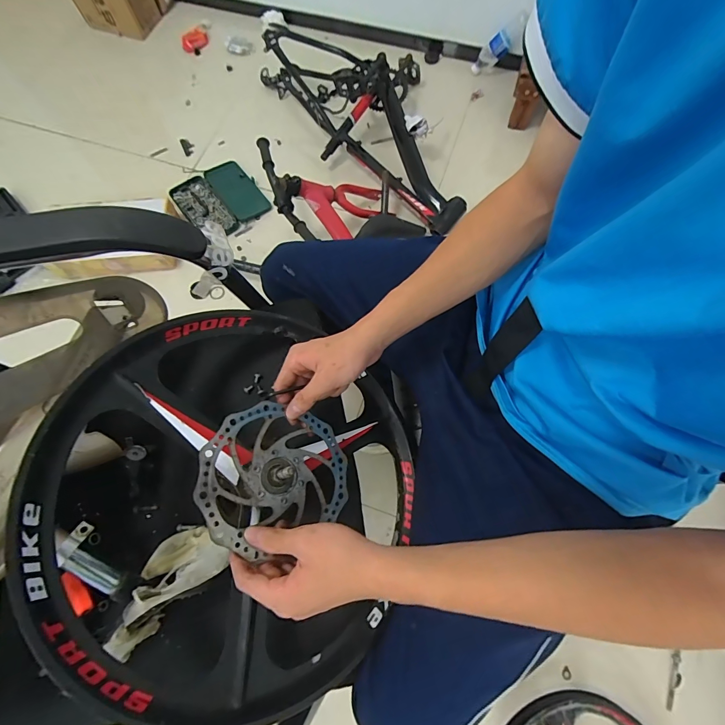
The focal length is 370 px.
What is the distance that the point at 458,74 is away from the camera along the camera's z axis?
1.355m

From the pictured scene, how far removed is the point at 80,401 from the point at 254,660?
301mm

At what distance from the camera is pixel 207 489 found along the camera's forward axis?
338 millimetres

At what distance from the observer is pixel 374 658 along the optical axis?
38.9 centimetres

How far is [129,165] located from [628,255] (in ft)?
4.901

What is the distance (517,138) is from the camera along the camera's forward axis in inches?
48.86

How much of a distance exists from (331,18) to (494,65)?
2.298 ft

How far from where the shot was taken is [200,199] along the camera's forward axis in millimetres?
1171

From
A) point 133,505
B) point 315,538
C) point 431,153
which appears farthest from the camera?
point 431,153

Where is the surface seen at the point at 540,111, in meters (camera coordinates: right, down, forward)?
(0.597, -0.845, 1.241)

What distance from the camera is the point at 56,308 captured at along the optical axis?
411 mm

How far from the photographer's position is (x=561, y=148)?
0.290 metres

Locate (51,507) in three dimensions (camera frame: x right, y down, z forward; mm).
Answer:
(-271, 126, 321)

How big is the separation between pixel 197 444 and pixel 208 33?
68.13 inches

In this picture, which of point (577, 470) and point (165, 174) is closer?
point (577, 470)

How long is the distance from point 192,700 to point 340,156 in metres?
1.341

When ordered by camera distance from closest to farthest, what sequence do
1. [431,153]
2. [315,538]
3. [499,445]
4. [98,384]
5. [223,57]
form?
[315,538]
[98,384]
[499,445]
[431,153]
[223,57]

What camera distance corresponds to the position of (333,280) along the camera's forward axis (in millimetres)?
559

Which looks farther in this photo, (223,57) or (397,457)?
(223,57)

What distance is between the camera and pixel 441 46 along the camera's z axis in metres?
1.444

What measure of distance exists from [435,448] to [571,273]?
0.251 m

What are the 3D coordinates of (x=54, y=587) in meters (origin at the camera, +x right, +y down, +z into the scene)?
(-0.253, 0.185, 0.303)

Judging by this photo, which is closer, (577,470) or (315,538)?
(315,538)
